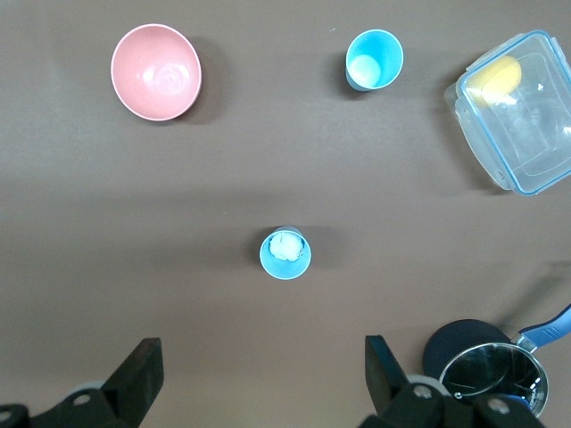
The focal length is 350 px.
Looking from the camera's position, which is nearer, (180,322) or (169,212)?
(169,212)

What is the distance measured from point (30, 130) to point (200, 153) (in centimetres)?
28.7

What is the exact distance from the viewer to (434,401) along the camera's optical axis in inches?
3.91

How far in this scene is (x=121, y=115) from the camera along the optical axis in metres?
0.559

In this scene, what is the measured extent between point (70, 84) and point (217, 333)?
1.596 feet

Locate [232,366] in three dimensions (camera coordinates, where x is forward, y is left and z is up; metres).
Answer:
(0.639, 0.103, -0.280)

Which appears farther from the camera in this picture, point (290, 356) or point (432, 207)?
point (290, 356)

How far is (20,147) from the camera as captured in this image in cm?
57.5

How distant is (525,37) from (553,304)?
441mm

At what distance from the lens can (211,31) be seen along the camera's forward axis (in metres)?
0.530

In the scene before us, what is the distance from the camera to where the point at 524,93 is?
0.491 m

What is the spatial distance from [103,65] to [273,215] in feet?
1.186

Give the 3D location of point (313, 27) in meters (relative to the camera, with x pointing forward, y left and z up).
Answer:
(0.524, -0.040, 0.288)

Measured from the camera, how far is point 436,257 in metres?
0.586

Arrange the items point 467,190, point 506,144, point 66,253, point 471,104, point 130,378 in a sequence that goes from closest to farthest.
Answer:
point 130,378 < point 471,104 < point 506,144 < point 467,190 < point 66,253

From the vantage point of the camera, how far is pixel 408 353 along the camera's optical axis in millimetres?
622

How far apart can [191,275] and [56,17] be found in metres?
0.462

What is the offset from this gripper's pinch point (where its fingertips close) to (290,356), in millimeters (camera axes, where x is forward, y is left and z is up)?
(467, -16, -199)

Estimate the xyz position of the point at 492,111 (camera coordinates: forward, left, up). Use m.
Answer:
(0.490, -0.294, 0.149)

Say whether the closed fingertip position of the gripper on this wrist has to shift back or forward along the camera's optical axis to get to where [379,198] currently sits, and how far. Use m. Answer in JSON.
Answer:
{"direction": "forward", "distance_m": 0.407}

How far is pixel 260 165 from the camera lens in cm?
56.7

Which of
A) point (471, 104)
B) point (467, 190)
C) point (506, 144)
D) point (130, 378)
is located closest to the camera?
point (130, 378)

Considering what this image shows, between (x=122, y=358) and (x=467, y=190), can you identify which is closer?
(x=467, y=190)

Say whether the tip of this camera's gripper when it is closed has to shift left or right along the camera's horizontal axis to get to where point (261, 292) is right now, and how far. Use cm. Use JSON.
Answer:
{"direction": "left", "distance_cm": 3.5}

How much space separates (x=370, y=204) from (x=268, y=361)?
1.117 ft

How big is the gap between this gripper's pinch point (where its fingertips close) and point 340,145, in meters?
0.439

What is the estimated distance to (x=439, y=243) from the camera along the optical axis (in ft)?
1.907
